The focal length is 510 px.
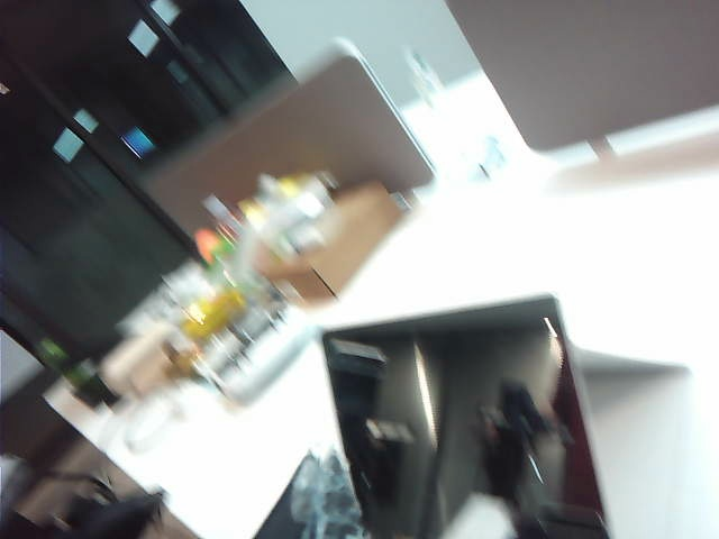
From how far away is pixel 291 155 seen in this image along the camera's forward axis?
1.142 m

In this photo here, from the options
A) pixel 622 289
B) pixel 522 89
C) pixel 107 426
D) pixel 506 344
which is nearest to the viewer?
pixel 506 344

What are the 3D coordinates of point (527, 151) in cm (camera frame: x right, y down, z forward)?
(28.9, -20.9, 91.8)

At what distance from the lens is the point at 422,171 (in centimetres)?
96.7

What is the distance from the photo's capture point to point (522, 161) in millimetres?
894

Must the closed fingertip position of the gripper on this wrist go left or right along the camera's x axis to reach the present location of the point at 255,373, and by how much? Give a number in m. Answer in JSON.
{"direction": "left", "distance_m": 0.157}

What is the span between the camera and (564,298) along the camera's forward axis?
0.555 meters

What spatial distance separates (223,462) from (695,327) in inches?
24.32

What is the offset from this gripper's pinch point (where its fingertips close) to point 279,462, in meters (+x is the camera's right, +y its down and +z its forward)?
(-0.101, 0.210, 0.555)

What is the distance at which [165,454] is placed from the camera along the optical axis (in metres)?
0.882

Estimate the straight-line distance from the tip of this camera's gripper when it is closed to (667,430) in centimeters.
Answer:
36.9

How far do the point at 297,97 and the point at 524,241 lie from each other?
0.553m

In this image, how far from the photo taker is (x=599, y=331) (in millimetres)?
489

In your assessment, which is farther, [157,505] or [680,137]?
[680,137]

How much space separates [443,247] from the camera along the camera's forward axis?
830 millimetres

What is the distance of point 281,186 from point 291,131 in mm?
122

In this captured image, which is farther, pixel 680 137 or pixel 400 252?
pixel 400 252

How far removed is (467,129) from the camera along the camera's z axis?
1218 mm

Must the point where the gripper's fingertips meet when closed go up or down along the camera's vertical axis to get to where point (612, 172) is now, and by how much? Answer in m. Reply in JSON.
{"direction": "up", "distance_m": 0.166}

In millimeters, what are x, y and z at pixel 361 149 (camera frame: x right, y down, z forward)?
(-9, -234, 1012)

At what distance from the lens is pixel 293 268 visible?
0.911 meters

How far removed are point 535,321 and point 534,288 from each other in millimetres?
284

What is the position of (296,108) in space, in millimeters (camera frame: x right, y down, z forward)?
(-140, -320, 1027)

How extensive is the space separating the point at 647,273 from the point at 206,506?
0.604 meters

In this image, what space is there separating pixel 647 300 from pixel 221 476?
579 mm

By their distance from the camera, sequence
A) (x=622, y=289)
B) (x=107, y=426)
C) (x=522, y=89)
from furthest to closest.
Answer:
(x=107, y=426)
(x=522, y=89)
(x=622, y=289)

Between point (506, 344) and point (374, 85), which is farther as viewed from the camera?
point (374, 85)
